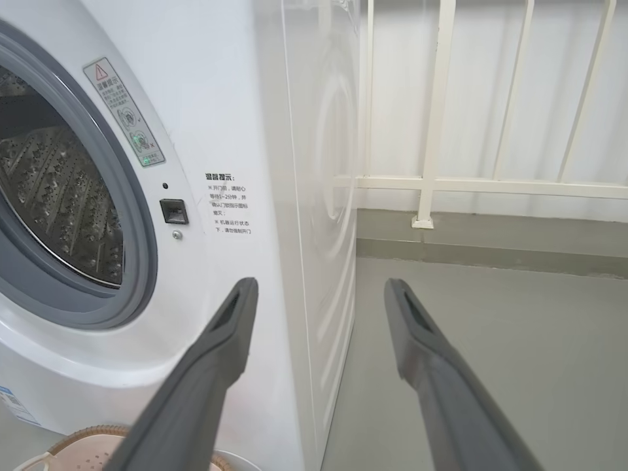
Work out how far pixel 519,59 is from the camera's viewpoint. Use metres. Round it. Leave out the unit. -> 0.99
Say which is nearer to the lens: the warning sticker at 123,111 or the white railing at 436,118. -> warning sticker
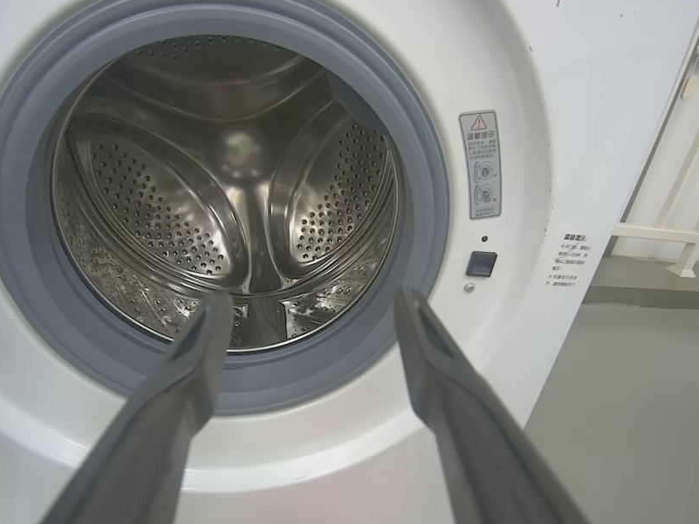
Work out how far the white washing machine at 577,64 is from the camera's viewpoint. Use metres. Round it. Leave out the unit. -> 0.29
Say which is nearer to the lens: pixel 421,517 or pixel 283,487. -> pixel 283,487
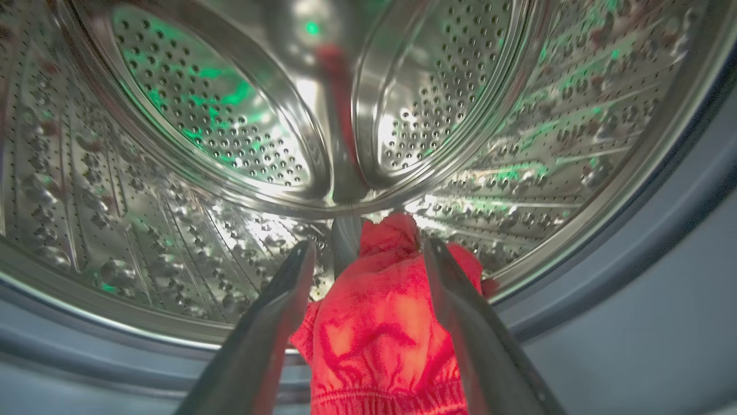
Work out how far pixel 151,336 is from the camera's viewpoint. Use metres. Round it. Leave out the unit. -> 0.17
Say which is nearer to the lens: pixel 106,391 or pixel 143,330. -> pixel 106,391
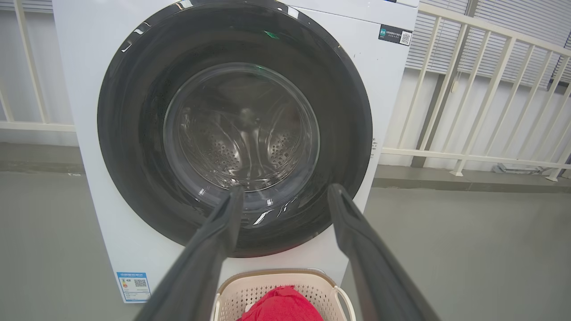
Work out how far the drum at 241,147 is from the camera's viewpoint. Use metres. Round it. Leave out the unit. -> 0.49
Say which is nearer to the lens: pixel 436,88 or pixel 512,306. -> pixel 512,306
